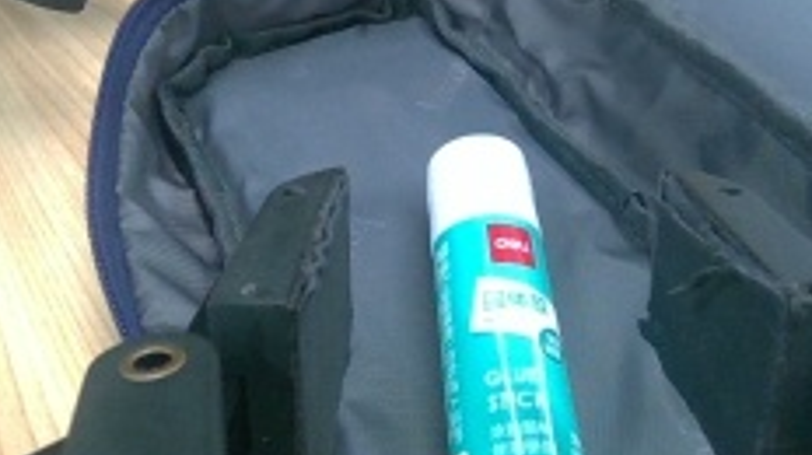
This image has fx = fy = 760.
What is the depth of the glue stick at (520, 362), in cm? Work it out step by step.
Real size ≈ 2.4 cm
Endpoints: (444, 369), (566, 359)
Size in the image = sqrt((566 - 444)^2 + (369 - 359)^2) = 122 px
Depth = focal length * real size / size in the image = 760 * 2.4 / 122 = 15.0 cm
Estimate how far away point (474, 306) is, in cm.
15.6
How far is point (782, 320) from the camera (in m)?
0.07
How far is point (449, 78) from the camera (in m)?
0.25
